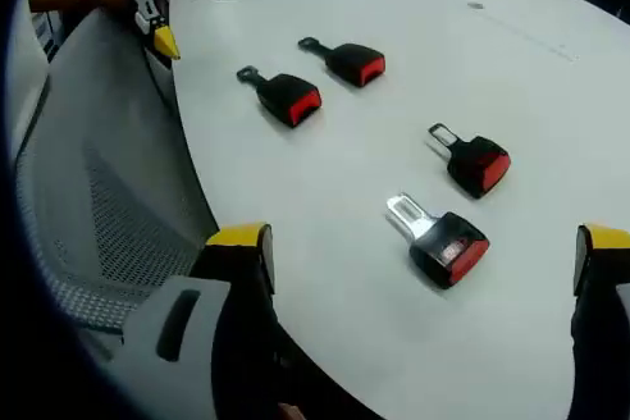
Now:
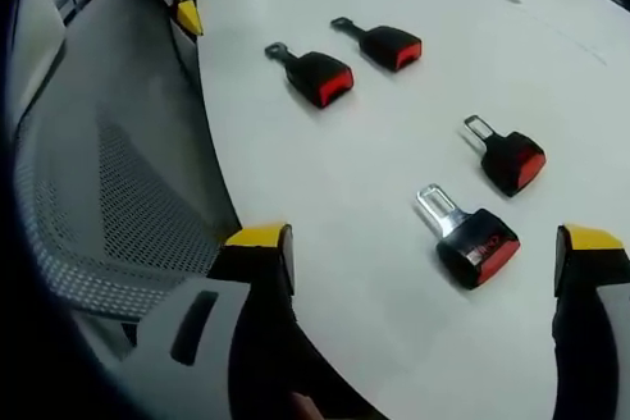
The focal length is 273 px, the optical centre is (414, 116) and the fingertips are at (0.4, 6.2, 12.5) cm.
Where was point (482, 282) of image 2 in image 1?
[454, 282]
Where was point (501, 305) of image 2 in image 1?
[476, 304]
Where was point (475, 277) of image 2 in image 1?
[447, 277]
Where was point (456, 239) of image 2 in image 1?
[426, 242]
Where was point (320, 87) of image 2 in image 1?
[290, 108]
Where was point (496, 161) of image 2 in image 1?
[461, 166]
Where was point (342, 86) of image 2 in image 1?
[311, 105]
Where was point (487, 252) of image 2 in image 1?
[456, 253]
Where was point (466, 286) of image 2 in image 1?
[441, 286]
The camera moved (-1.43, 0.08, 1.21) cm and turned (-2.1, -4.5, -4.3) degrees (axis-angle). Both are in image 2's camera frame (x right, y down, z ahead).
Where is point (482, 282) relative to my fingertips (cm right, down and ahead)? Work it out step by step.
Match in image 1: (454, 282)
Lens distortion: too large to triangulate
Estimated depth ≈ 17.3 cm
Right of the camera ≈ 5.1 cm
Down from the camera ≈ 12.5 cm
From the fingertips = (right, down, depth) − fingertips = (5.1, 12.5, 17.3) − (0.4, 6.2, 12.5) = (4.7, 6.3, 4.8) cm
Is that point where the fingertips would close? no
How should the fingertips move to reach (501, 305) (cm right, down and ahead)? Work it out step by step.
Match in image 1: (476, 304)
Lens distortion: too large to triangulate
Estimated depth ≈ 17.1 cm
Right of the camera ≈ 6.9 cm
Down from the camera ≈ 15.1 cm
From the fingertips = (right, down, depth) − fingertips = (6.9, 15.1, 17.1) − (0.4, 6.2, 12.5) = (6.5, 8.9, 4.6) cm
Is that point where the fingertips would close? no
